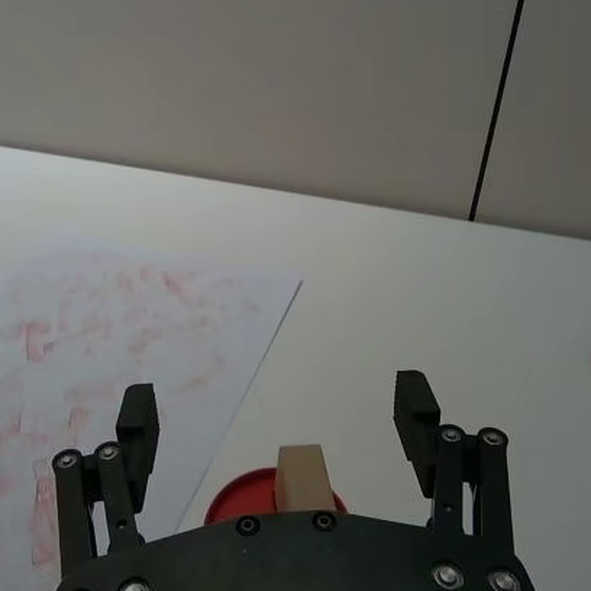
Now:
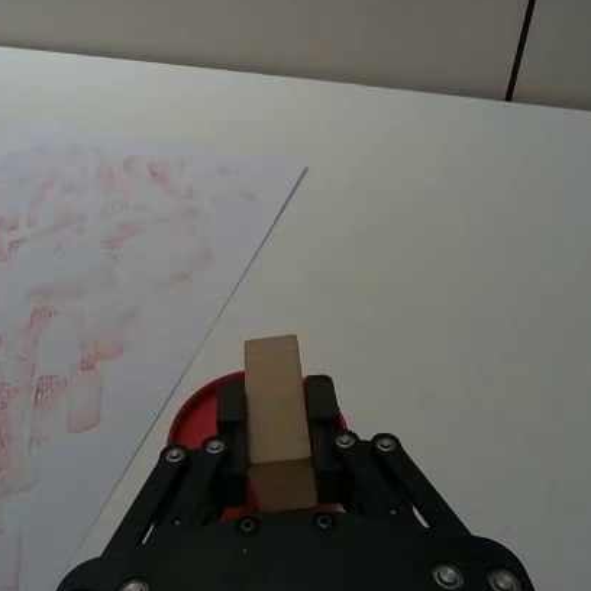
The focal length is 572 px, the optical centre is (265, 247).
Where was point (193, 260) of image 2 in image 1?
[208, 365]
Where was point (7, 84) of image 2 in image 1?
[28, 188]
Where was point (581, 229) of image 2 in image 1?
[533, 343]
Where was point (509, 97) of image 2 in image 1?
[472, 217]
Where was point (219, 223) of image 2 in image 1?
[228, 332]
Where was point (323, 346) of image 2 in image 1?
[323, 447]
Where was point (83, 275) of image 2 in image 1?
[112, 378]
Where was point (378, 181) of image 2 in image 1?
[363, 295]
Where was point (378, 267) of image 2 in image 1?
[366, 375]
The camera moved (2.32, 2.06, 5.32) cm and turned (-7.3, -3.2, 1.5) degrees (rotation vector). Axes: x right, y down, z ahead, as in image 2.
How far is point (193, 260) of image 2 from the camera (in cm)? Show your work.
Same point in image 1: (208, 365)
Lens distortion: small
Without the rotation = (208, 365) rotated by (7.3, 3.2, -1.5) degrees = (243, 291)
Parallax in x = 243 - 193 = 50 px
Pixels from centre = 243 - 265 = -22 px
Depth = (focal length × move right - pixels from centre × move ahead) / parallax = (572 × 2.32 - (-22) × 5.32) / 50 = (1327.04 - (-117.04)) / 50 = 1444.08 / 50 = 28.9 cm
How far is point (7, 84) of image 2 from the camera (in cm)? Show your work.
Same point in image 1: (28, 188)
Lens distortion: small
Without the rotation = (28, 188) rotated by (7.3, 3.2, -1.5) degrees = (58, 121)
Parallax in x = 58 - 7 = 51 px
Pixels from centre = 58 - 265 = -207 px
Depth = (focal length × move right - pixels from centre × move ahead) / parallax = (572 × 2.32 - (-207) × 5.32) / 51 = (1327.04 - (-1101.24)) / 51 = 2428.28 / 51 = 47.6 cm
